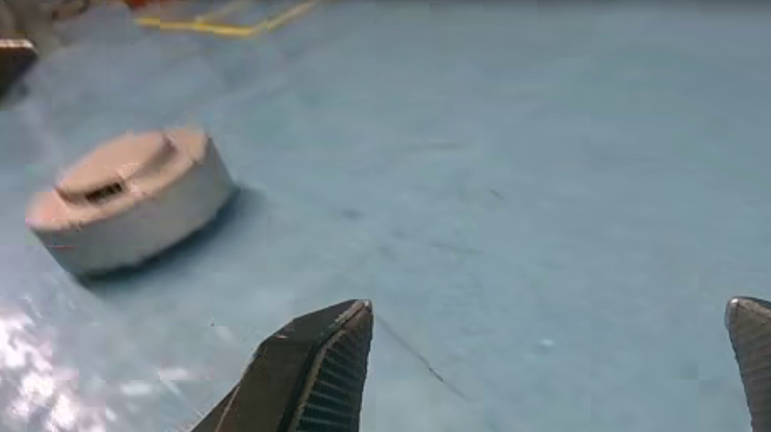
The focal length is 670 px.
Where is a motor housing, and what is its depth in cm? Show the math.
Position in the image: (130, 197)
Edge pixels: (43, 245), (217, 153)
Size in the image = √((217 − 43)² + (245 − 153)²) = 197 px
Real size ≈ 9.3 cm
Depth = focal length × real size / size in the image = 670 × 9.3 / 197 = 31.6 cm
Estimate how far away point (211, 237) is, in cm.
33.3
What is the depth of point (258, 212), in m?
0.343
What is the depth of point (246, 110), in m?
0.477
